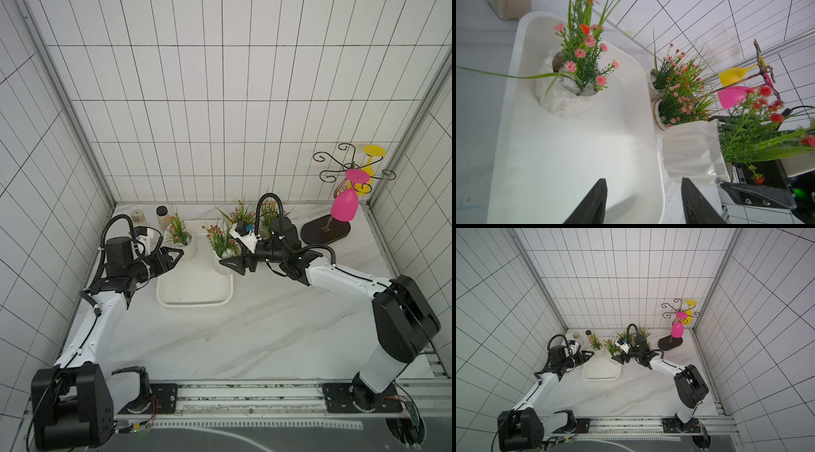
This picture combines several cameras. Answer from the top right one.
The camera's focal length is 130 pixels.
Q: How far ahead of your fingertips is the storage box near (572, 155), counting only the way the gripper faces? Round it. Spell it out.
A: Ten centimetres
Q: Tell me if the storage box near (572, 155) is further right than the fingers. Yes or no?
A: No
Q: right shift needed to reach the potted gypsophila near (688, 151)? Yes or no?
A: Yes
Q: The potted gypsophila near (688, 151) — how far ahead of the fingertips along the approach axis? Round it. Spell it out.
A: Seven centimetres
